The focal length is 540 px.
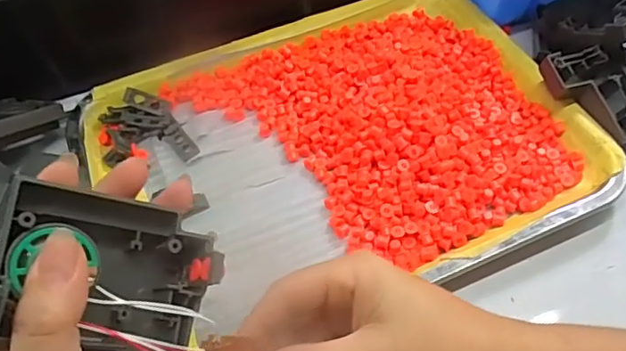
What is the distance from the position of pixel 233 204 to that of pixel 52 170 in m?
0.179

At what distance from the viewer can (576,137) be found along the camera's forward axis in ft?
1.262

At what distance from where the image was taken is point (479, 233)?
13.81 inches

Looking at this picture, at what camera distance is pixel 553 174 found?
37.2 cm

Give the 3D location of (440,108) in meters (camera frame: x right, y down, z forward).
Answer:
(0.093, -0.049, 0.394)

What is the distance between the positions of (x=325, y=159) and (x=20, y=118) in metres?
0.219

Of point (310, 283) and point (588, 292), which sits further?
point (588, 292)

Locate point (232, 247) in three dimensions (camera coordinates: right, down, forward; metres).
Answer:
(-0.055, 0.049, 0.366)

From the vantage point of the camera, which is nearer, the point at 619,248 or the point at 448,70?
the point at 619,248

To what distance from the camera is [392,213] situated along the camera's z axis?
0.353 m

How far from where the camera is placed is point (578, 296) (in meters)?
0.333

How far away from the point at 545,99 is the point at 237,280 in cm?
26.5

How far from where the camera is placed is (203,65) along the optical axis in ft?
1.490

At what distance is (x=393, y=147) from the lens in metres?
0.376

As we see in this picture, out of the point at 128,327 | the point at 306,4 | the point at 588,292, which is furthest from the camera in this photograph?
the point at 306,4

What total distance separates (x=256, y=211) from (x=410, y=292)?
180 mm

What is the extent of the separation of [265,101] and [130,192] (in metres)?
0.223

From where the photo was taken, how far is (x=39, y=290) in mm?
174

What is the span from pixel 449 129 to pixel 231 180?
16.2cm

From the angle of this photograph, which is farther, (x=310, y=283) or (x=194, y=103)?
(x=194, y=103)

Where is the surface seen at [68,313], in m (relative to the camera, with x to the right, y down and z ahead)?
(-0.080, 0.045, 0.175)

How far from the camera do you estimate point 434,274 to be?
1.057 feet

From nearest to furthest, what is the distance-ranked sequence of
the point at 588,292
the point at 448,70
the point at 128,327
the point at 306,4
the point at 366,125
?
1. the point at 128,327
2. the point at 588,292
3. the point at 366,125
4. the point at 448,70
5. the point at 306,4
